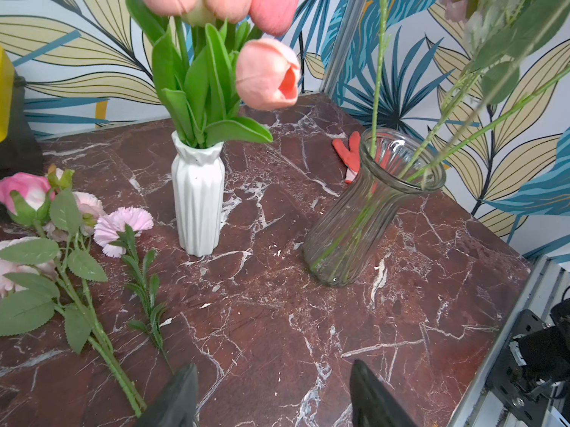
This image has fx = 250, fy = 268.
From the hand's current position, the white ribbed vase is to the left.
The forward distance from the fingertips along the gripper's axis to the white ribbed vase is 0.223 m.
